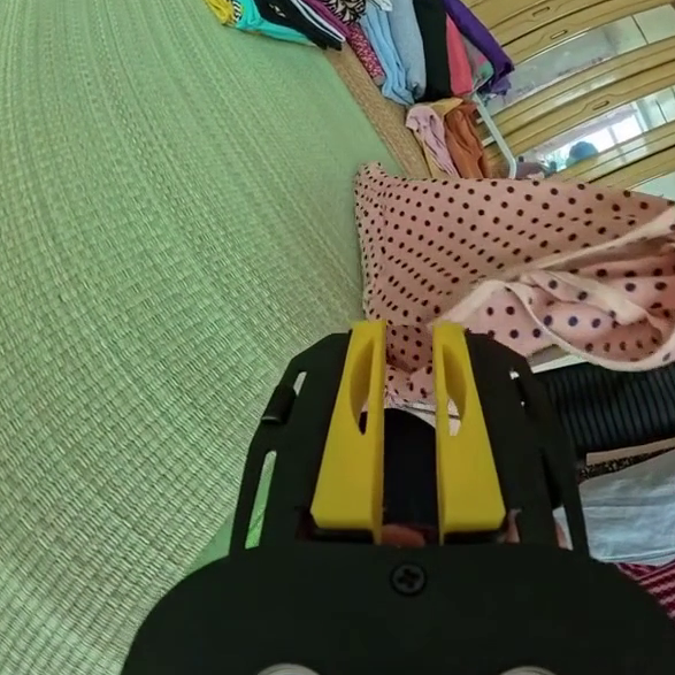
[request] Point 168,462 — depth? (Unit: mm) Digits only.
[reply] 219
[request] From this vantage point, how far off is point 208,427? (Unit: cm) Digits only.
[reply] 24.8
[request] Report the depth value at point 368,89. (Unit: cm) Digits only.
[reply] 74.3
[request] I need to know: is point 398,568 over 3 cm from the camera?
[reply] Yes
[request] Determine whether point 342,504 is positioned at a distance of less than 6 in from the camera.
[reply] Yes
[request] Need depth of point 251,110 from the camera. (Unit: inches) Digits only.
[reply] 16.1
